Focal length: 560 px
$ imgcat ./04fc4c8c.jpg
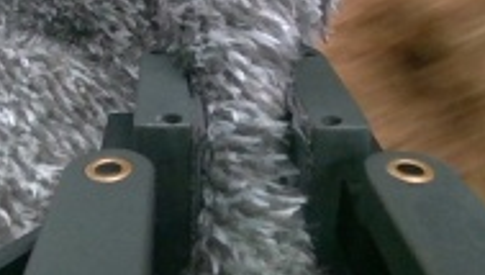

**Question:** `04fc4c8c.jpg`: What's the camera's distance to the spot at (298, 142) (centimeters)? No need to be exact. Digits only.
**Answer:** 9

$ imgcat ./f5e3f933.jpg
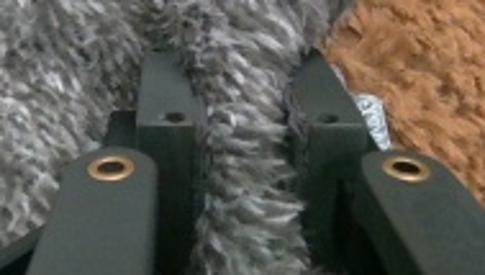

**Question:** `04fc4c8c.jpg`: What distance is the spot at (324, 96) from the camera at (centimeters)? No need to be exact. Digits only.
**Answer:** 9

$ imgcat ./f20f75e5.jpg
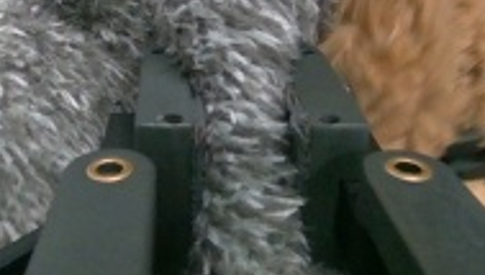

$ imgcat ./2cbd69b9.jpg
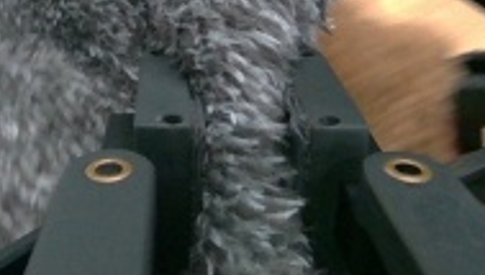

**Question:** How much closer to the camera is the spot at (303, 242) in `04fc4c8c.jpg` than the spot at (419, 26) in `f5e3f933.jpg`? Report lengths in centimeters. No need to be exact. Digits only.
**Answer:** 9

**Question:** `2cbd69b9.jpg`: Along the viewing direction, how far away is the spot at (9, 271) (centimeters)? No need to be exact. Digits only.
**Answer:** 7

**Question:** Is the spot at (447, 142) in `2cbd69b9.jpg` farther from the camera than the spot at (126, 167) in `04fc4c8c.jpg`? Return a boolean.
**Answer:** True

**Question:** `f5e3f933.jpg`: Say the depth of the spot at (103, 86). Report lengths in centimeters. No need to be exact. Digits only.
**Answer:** 12

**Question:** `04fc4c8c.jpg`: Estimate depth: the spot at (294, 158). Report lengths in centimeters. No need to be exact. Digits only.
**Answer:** 9

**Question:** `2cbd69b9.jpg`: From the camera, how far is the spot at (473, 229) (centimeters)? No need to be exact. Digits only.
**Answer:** 7

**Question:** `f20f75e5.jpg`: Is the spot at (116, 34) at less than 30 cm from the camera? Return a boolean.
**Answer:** True

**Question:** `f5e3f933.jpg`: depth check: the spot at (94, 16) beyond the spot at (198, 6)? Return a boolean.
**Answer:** True

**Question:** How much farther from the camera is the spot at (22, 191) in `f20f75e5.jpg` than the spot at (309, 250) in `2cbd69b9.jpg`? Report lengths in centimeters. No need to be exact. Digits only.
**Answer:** 3

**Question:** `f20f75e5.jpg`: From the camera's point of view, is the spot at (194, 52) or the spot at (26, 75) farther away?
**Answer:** spot at (26, 75)

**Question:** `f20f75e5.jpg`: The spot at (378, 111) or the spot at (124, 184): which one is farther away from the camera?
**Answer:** spot at (378, 111)

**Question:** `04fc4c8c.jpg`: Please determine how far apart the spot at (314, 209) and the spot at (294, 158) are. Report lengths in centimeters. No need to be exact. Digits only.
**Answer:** 1

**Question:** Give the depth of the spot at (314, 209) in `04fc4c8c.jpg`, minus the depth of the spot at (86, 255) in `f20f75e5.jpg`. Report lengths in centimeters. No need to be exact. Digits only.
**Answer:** 3

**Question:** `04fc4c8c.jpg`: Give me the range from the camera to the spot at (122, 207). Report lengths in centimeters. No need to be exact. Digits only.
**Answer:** 7

